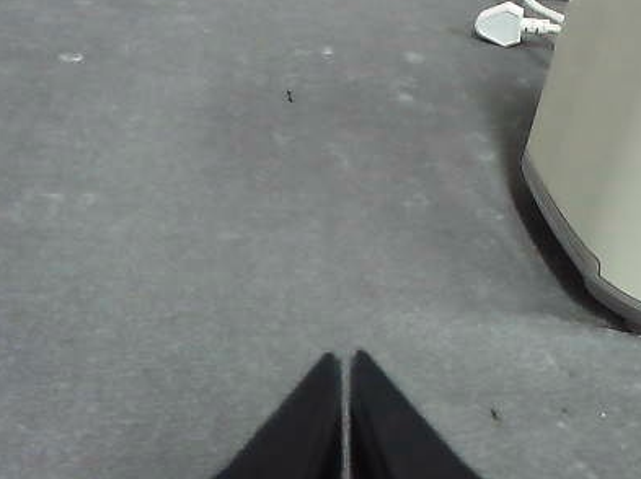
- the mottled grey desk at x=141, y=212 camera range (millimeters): 357
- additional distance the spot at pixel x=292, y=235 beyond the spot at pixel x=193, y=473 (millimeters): 107
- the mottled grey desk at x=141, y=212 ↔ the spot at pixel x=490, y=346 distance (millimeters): 173
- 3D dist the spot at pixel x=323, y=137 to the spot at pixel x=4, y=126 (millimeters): 176
